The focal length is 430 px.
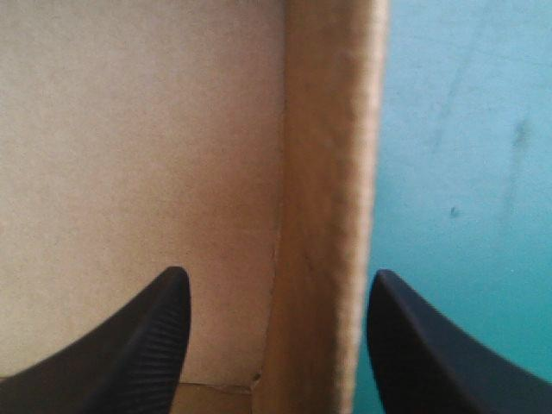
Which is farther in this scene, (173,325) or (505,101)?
(505,101)

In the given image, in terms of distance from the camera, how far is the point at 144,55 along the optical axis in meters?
0.15

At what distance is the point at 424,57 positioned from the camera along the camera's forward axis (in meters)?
0.15

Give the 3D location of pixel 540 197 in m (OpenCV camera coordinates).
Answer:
(0.102, 0.004, 0.165)

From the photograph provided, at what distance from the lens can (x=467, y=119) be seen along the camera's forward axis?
6.20 inches

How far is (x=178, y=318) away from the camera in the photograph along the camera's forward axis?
108 mm

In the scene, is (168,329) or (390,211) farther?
(390,211)

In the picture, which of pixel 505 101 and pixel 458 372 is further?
pixel 505 101

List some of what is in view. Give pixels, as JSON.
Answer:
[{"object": "raised wall", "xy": [328, 172]}]

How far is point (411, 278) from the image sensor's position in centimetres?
17.3

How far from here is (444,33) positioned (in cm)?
15.0

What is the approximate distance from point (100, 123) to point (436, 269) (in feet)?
0.46

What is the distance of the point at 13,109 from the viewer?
15.6cm

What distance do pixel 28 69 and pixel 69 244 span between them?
6.7cm

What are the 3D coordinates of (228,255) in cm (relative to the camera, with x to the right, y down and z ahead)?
(-1.8, 2.7, 17.0)

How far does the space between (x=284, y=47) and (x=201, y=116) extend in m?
0.04

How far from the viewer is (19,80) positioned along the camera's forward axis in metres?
0.15

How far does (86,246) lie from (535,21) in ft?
0.60
